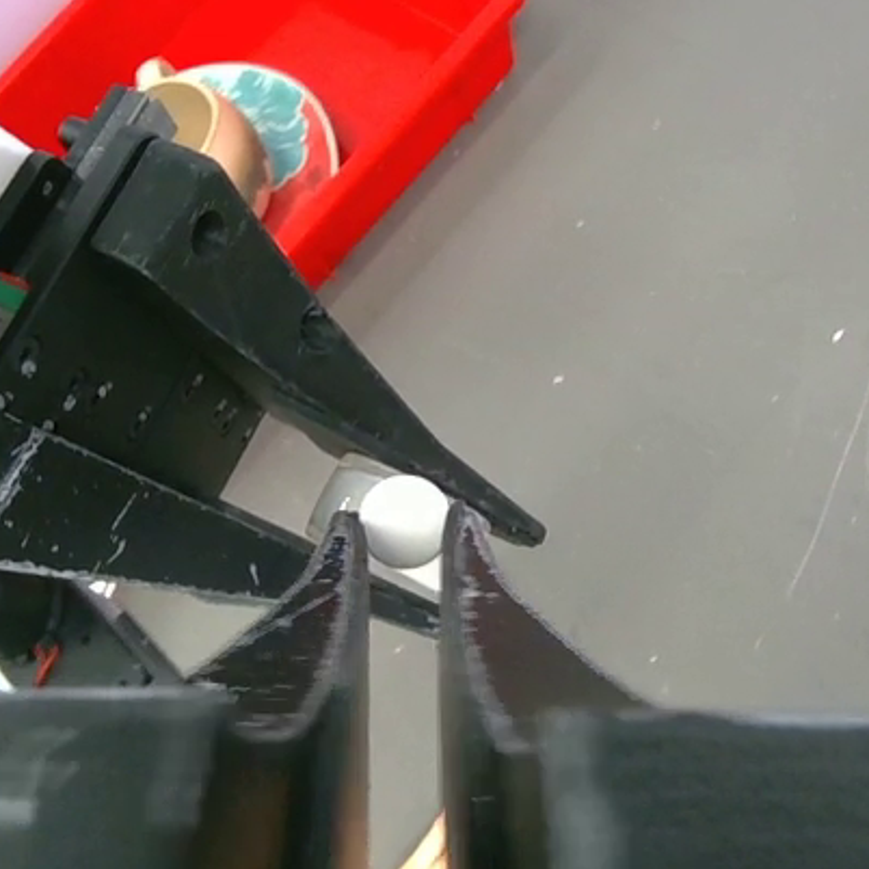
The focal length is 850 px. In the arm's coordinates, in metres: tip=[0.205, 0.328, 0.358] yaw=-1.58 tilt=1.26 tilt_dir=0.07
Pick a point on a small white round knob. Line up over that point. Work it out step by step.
Small white round knob: pixel (403, 509)
Where the gripper would land: (574, 675)
Error right in the picture ≈ -0.002 m
Error up in the picture ≈ 0.003 m
Picture right, in the arm's axes = (cos(yaw), sin(yaw)) = (cos(-1.58), sin(-1.58)) = (-0.009, -1.000)
Picture up, in the arm's axes = (-sin(yaw), cos(yaw)) = (1.000, -0.009)
Move = error right × picture right + error up × picture up = -0.002 × (-0.009, -1.000) + 0.003 × (1.000, -0.009) = (0.003, 0.002) m
Goal = tip + move = (0.205, 0.328) + (0.003, 0.002) = (0.208, 0.330) m
Distance to move = √(0.003² + 0.002²) = 0.004 m
Lined up already (within 0.02 m)? 0.004 < 0.02, so yes
